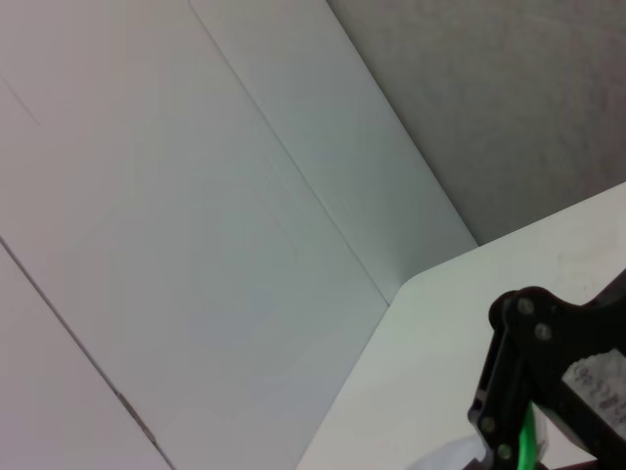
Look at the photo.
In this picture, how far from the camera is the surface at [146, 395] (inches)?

17.2 inches

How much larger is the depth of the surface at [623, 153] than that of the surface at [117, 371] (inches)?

11.2 inches

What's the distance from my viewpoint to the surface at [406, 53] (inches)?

31.4 inches

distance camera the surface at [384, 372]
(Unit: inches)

21.8 inches

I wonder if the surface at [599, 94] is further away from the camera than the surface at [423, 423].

yes

